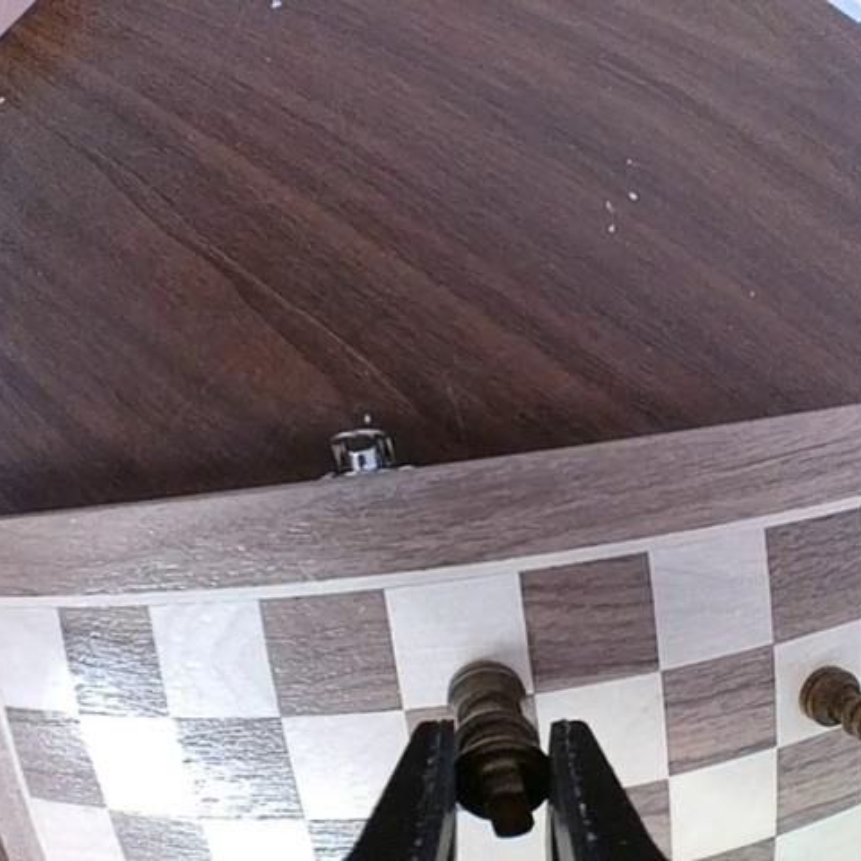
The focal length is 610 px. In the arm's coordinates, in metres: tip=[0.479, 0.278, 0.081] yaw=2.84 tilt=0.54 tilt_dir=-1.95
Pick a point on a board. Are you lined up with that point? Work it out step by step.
Board: at (198, 677)
Spot straight below the gripper: (501, 751)
Gap right in the picture ≈ -0.073 m
Gap up in the picture ≈ -0.002 m
Picture right, in the arm's axes = (cos(yaw), sin(yaw)) = (cos(2.84), sin(2.84)) = (-0.955, 0.297)
Picture up, in the arm's axes = (-sin(yaw), cos(yaw)) = (-0.297, -0.955)
Move = gap right × picture right + gap up × picture up = -0.073 × (-0.955, 0.297) + (-0.002) × (-0.297, -0.955) = (0.070, -0.020) m
New position = tip + move = (0.479, 0.278) + (0.070, -0.020) = (0.549, 0.258) m
Length of the move = √(0.070² + (-0.020)²) = 0.073 m
Lined up (within 0.02 m)? 0.073 ≥ 0.02, so no
